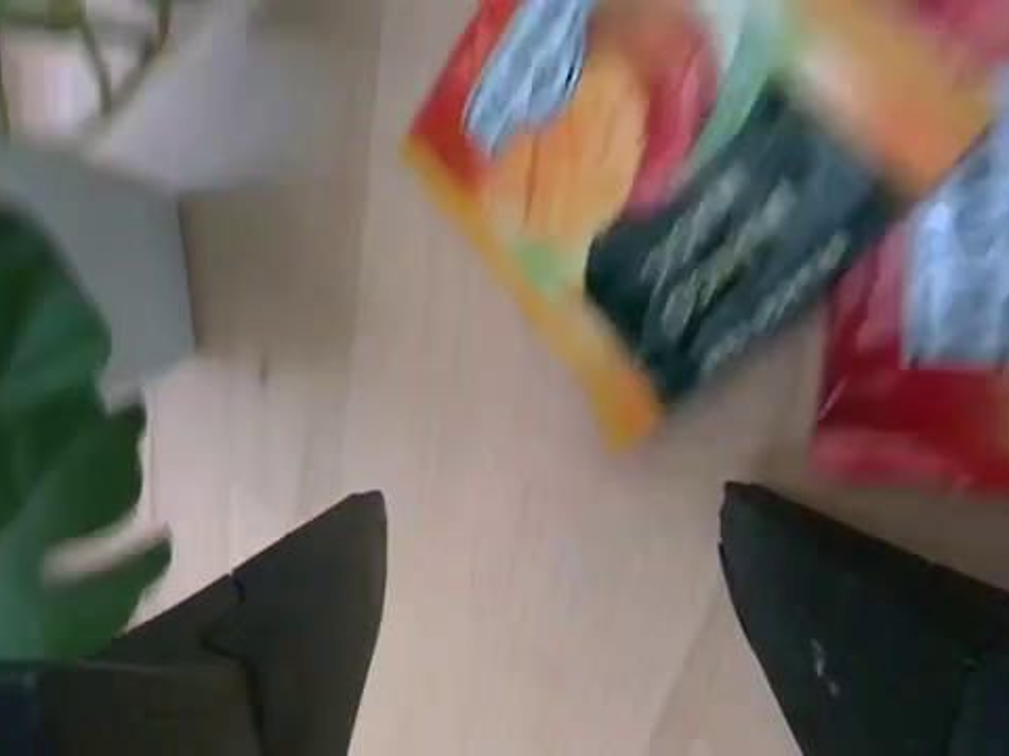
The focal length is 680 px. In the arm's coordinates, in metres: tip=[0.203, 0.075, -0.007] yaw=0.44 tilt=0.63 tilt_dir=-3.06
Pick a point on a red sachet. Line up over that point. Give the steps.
Red sachet: pixel (1007, 334)
Spot straight below the gripper: (584, 485)
Error right in the picture ≈ 0.057 m
Error up in the picture ≈ 0.028 m
Picture right, in the arm's axes = (cos(yaw), sin(yaw)) = (cos(0.44), sin(0.44)) = (0.905, 0.426)
Picture up, in the arm's axes = (-sin(yaw), cos(yaw)) = (-0.426, 0.905)
Move = error right * picture right + error up * picture up = 0.057 * (0.905, 0.426) + 0.028 * (-0.426, 0.905) = (0.040, 0.050) m
Goal = tip + move = (0.203, 0.075) + (0.040, 0.050) = (0.243, 0.125) m
Length of the move = sqrt(0.040^2 + 0.050^2) = 0.064 m
Lined up before moving (within 0.02 m)? 0.064 >= 0.02, so no
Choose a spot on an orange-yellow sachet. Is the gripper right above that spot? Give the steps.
Orange-yellow sachet: pixel (703, 200)
Spot straight below the gripper: (584, 485)
Error right in the picture ≈ 0.020 m
Error up in the picture ≈ 0.047 m
Picture right, in the arm's axes = (cos(yaw), sin(yaw)) = (cos(0.44), sin(0.44)) = (0.905, 0.426)
Picture up, in the arm's axes = (-sin(yaw), cos(yaw)) = (-0.426, 0.905)
Move = error right * picture right + error up * picture up = 0.020 * (0.905, 0.426) + 0.047 * (-0.426, 0.905) = (-0.002, 0.051) m
Goal = tip + move = (0.203, 0.075) + (-0.002, 0.051) = (0.201, 0.126) m
Length of the move = sqrt((-0.002)^2 + 0.051^2) = 0.051 m
Lined up (within 0.02 m)? 0.051 >= 0.02, so no
